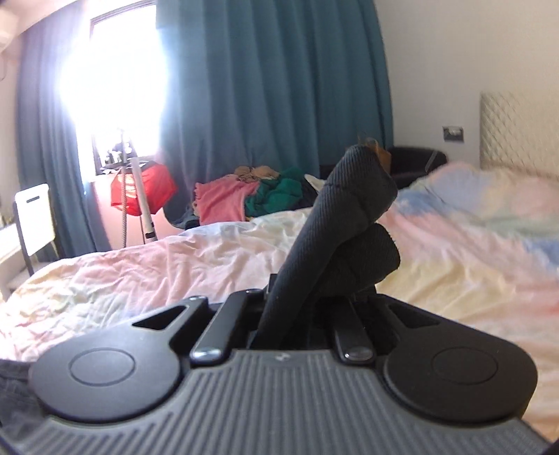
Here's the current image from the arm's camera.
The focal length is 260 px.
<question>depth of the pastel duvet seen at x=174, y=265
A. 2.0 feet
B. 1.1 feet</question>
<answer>A.</answer>
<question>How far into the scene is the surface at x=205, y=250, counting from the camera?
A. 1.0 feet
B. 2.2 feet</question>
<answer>B.</answer>
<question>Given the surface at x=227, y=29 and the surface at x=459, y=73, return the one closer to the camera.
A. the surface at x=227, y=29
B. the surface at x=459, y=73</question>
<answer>B.</answer>
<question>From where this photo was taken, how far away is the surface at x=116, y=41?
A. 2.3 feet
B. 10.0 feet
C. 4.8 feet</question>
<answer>C.</answer>
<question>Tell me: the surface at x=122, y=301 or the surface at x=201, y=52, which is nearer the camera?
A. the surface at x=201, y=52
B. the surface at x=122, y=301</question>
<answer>B.</answer>
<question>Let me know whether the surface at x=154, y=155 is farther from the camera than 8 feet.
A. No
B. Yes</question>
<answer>A.</answer>
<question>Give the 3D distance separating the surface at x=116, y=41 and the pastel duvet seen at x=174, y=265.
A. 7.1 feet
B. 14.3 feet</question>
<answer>A.</answer>
